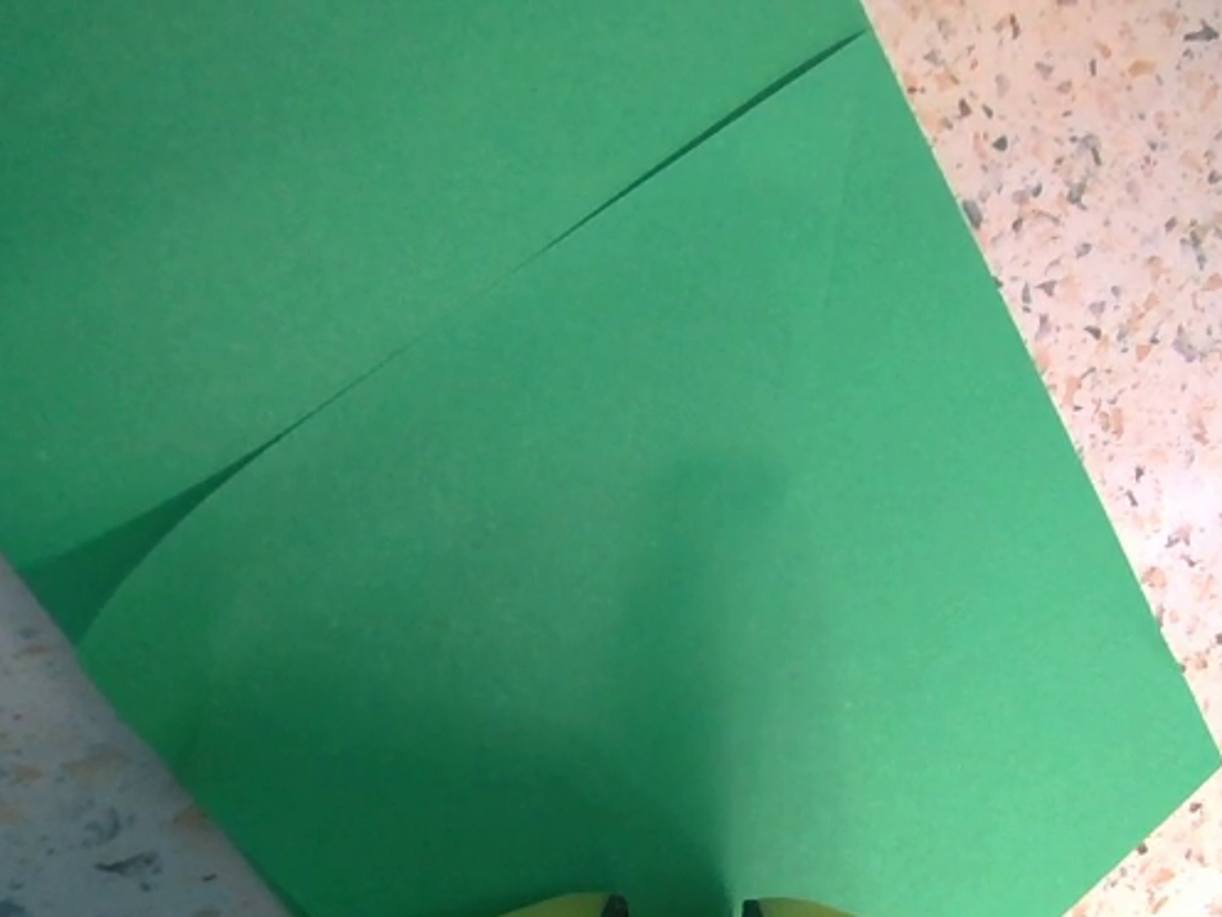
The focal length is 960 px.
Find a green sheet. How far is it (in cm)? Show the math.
Location: (681, 573)
Opposite edges: (181, 775), (1030, 367)
Apparent size = sqrt((1030 - 181)^2 + (775 - 367)^2) = 942 px
True size: about 9.5 cm
Distance = focal length * true size / apparent size = 960 * 9.5 / 942 = 9.7 cm
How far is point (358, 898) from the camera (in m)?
0.08
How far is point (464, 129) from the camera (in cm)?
8.5
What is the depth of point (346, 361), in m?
0.08
